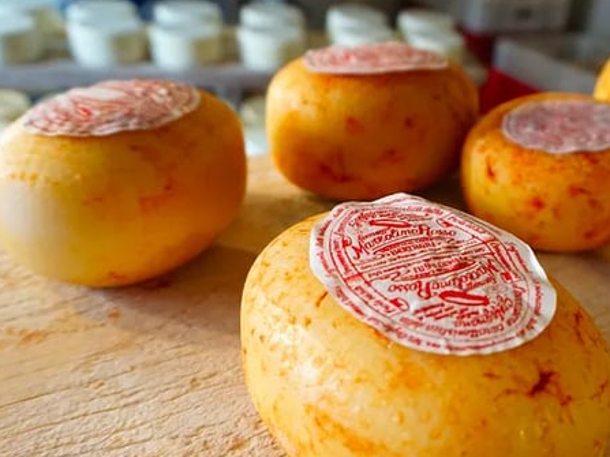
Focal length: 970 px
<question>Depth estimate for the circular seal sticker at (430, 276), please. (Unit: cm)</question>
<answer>Roughly 40.5 cm.</answer>
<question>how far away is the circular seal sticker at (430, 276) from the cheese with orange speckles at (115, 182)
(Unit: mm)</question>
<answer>Roughly 177 mm.</answer>
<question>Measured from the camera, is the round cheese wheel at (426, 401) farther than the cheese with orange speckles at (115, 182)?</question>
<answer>No.</answer>
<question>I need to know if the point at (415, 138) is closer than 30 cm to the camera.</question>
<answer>No.</answer>
